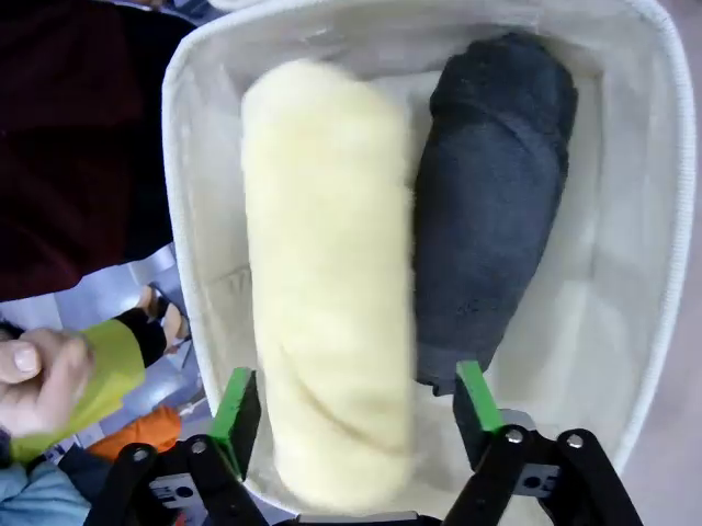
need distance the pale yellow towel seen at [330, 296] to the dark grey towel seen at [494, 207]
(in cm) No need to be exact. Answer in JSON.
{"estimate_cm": 9}
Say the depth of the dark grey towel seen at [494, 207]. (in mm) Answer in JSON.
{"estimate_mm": 179}
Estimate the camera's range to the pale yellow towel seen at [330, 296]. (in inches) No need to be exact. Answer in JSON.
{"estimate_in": 6}
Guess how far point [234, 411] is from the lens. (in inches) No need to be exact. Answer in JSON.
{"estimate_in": 5}
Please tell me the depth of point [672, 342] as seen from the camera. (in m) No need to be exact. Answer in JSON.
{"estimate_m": 0.22}
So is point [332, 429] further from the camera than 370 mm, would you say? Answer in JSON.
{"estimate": false}
